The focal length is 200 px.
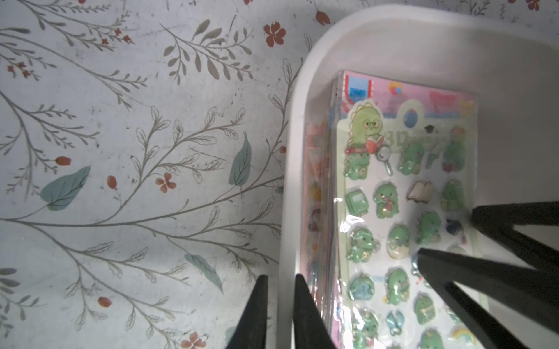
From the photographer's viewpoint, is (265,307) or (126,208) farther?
(126,208)

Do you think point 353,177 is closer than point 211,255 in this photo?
Yes

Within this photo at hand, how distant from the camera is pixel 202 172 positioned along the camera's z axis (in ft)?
0.442

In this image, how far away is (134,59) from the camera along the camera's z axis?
0.131 m

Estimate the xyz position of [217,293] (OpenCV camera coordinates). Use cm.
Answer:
(-4.2, 7.6, 13.4)

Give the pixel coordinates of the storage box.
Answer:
(292, 181)

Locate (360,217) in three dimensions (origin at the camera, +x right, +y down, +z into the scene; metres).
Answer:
(0.045, 0.023, 0.110)

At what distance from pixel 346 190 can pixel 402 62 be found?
0.079 m

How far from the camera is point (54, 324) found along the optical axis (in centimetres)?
12.2

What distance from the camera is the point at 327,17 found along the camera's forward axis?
0.148 meters

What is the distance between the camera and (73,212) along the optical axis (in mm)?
125

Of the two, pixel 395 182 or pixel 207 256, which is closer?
pixel 395 182

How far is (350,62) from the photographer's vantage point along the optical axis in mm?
114

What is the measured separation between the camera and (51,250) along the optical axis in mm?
123

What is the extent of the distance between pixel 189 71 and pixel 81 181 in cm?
9.7

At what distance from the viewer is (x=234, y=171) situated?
5.40 inches

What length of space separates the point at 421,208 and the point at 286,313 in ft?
0.310

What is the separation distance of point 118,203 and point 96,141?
0.040 m
